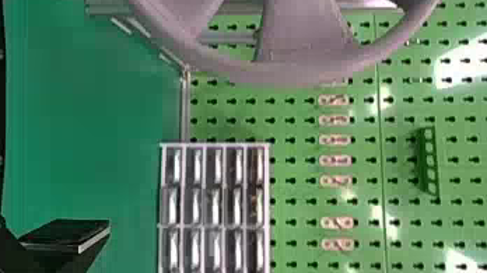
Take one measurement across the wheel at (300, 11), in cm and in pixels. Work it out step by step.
Real span ≈ 22.3 cm
Edge pixels: (135, 11), (431, 11)
Apparent span = 431 - 135 = 296 px
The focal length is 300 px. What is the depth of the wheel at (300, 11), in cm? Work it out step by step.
Depth = focal length · real span / apparent span = 300 · 22.3 / 296 = 22.6 cm
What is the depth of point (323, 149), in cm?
75.4
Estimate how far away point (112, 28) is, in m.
0.452
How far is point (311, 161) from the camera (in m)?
0.760
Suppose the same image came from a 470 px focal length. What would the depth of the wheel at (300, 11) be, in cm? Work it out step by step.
Depth = focal length · real span / apparent span = 470 · 22.3 / 296 = 35.4 cm
